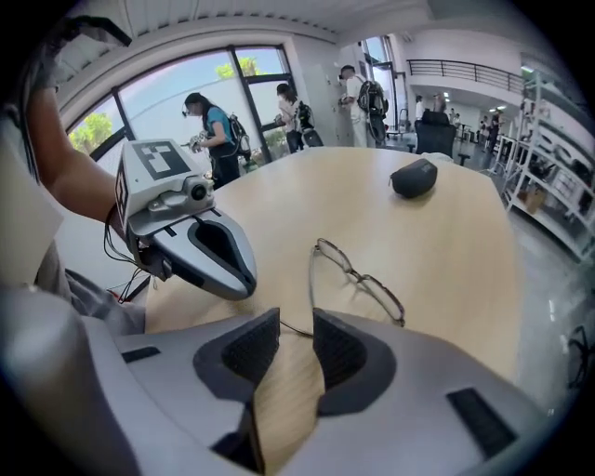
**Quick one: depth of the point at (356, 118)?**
Maybe 148.2 cm.

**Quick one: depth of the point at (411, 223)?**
Maybe 19.6 cm.

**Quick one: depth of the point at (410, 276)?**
Maybe 14.2 cm.

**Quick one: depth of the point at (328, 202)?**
Maybe 29.6 cm.

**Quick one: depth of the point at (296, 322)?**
Maybe 14.4 cm.

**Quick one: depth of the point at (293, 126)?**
Maybe 161.8 cm.

